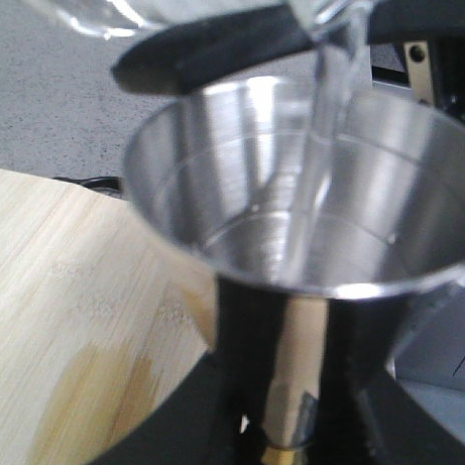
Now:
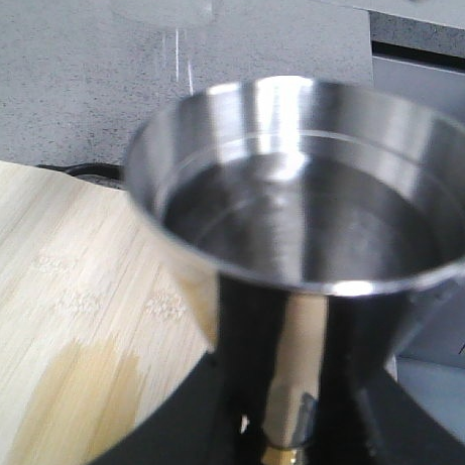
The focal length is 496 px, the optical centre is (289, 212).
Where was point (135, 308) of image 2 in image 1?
[148, 314]
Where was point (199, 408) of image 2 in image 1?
on the gripper
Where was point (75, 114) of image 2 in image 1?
[88, 130]
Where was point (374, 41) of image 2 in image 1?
[374, 66]
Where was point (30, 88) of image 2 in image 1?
[45, 104]
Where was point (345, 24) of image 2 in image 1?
hidden
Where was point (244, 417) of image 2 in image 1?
on the gripper
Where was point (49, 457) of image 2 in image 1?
[68, 452]
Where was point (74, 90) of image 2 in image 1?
[87, 107]
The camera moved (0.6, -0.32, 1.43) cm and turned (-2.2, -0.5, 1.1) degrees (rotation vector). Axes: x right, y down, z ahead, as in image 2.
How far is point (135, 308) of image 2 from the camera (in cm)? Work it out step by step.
Match in image 1: (148, 314)
Lens distortion: small
Corrected for the turn = (148, 314) rotated by (2.2, 0.5, -1.1) degrees = (155, 297)
Shift in x = 155 − 135 = 20 px
Pixels from centre = 155 − 289 = -134 px
Depth = (focal length × move right − pixels from centre × move ahead) / shift = (496 × 0.6 − (-134) × 1.43) / 20 = (297.6 − (-191.62)) / 20 = 489.22 / 20 = 24.5 cm
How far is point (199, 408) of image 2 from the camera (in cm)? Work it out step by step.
Match in image 1: it moves with the camera, so can't triangulate
Estimated depth ≈ 7.3 cm
